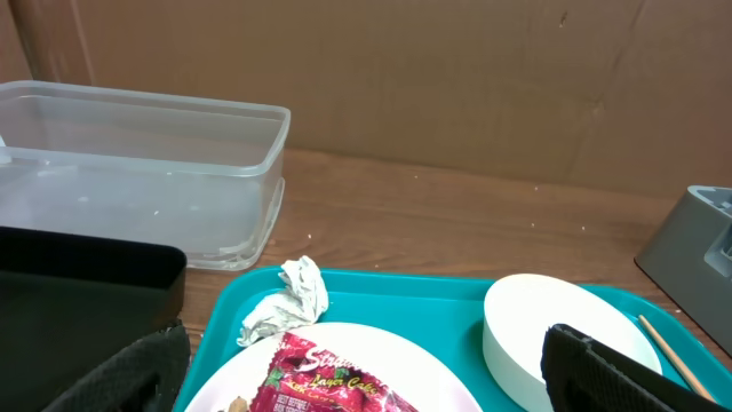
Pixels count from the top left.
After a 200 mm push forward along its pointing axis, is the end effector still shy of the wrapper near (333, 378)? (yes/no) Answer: No
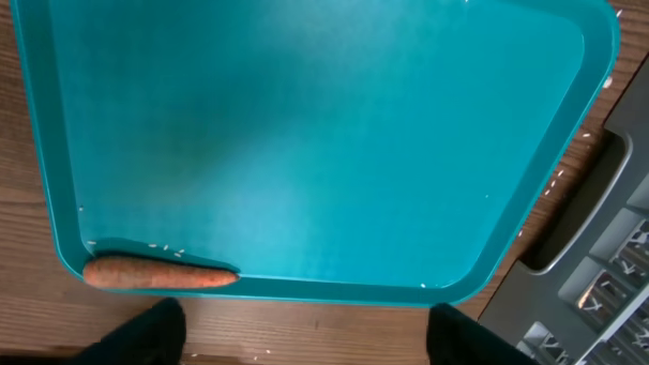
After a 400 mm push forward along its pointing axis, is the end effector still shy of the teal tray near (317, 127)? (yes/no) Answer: No
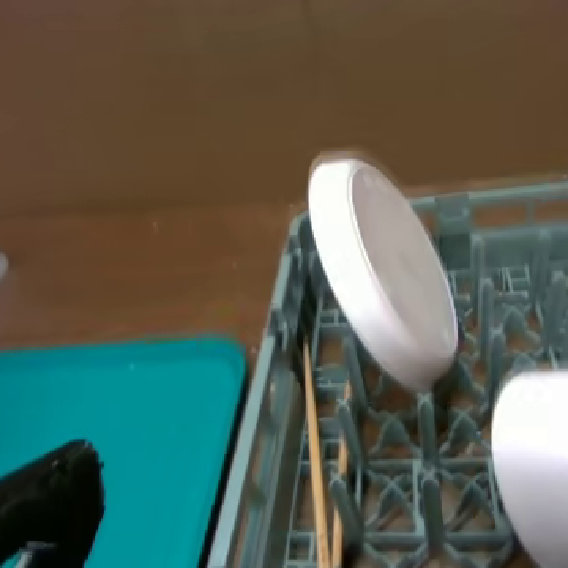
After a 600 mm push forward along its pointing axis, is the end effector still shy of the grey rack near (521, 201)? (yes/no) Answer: No
